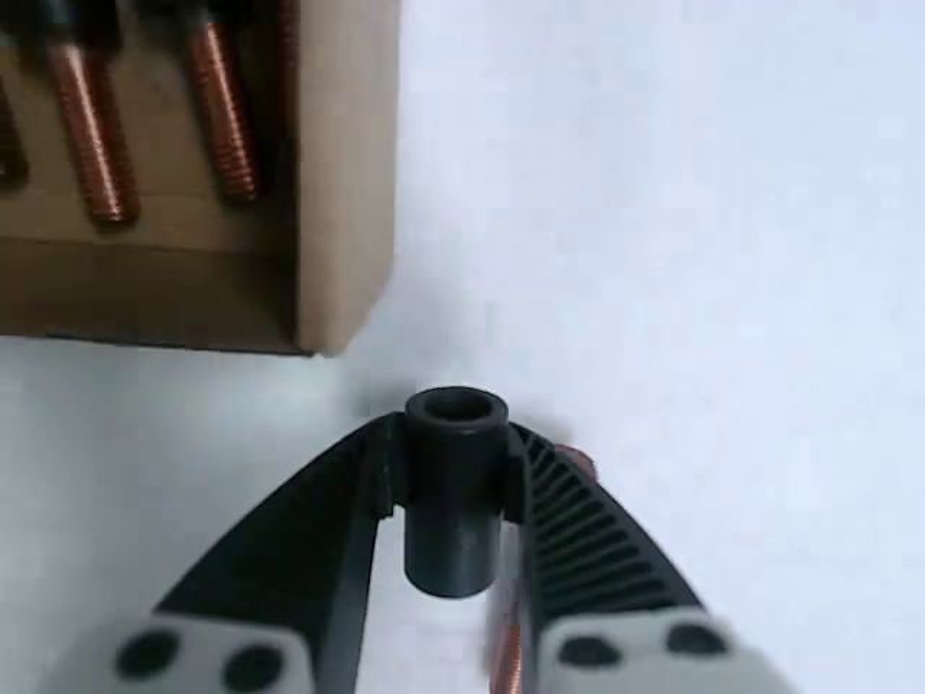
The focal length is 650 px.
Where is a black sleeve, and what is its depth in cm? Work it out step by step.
Location: (455, 490)
Endpoints: (444, 598), (462, 386)
Apparent size = sqrt((462 - 444)^2 + (598 - 386)^2) = 213 px
Physical size ≈ 4.2 cm
Depth = focal length * physical size / apparent size = 650 * 4.2 / 213 = 12.8 cm
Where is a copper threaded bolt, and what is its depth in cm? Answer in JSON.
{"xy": [502, 660], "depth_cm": 16.7}
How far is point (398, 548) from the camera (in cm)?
16.1
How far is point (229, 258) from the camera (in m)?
0.130
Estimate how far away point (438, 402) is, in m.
0.129
